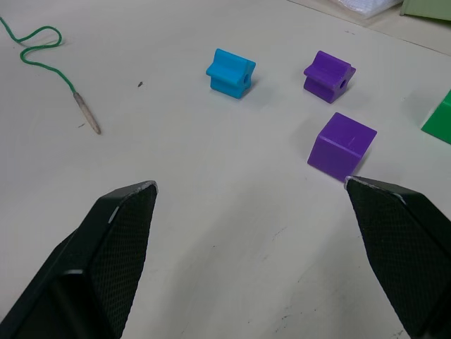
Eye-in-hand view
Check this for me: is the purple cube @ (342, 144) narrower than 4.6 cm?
yes
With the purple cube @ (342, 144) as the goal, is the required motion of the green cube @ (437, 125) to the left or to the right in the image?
left
